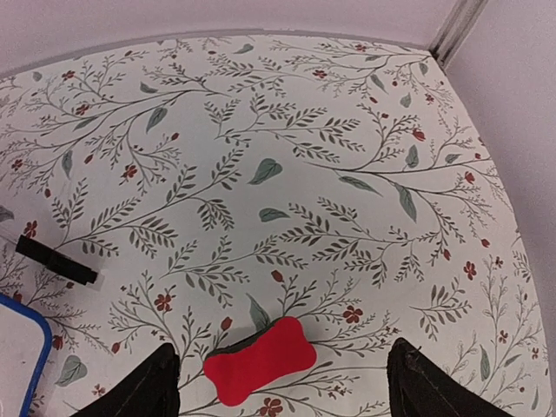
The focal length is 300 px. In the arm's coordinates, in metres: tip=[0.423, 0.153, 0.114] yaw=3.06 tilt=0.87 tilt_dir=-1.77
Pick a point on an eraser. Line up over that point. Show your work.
Eraser: pixel (259, 360)
Going straight down, the gripper lands at: (265, 347)
Offset right in the image ≈ -0.004 m
Offset up in the image ≈ -0.009 m
Image right, in the arm's axes = (cos(yaw), sin(yaw)) = (cos(3.06), sin(3.06)) = (-0.997, 0.082)
Image up, in the arm's axes = (-sin(yaw), cos(yaw)) = (-0.082, -0.997)
Move = offset right × image right + offset up × image up = -0.004 × (-0.997, 0.082) + (-0.009) × (-0.082, -0.997) = (0.005, 0.009) m
Goal = tip + move = (0.423, 0.153) + (0.005, 0.009) = (0.428, 0.162) m
Distance to move = √(0.005² + 0.009²) = 0.010 m
Already lined up (within 0.02 m)? 0.010 < 0.02, so yes
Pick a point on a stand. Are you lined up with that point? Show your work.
Stand: pixel (56, 261)
Going straight down, the gripper lands at: (265, 347)
Offset right in the image ≈ -0.144 m
Offset up in the image ≈ 0.043 m
Image right, in the arm's axes = (cos(yaw), sin(yaw)) = (cos(3.06), sin(3.06)) = (-0.997, 0.082)
Image up, in the arm's axes = (-sin(yaw), cos(yaw)) = (-0.082, -0.997)
Move = offset right × image right + offset up × image up = -0.144 × (-0.997, 0.082) + 0.043 × (-0.082, -0.997) = (0.140, -0.055) m
Goal = tip + move = (0.423, 0.153) + (0.140, -0.055) = (0.563, 0.098) m
Distance to move = √(0.140² + (-0.055)²) = 0.150 m
Lined up (within 0.02 m)? 0.150 ≥ 0.02, so no
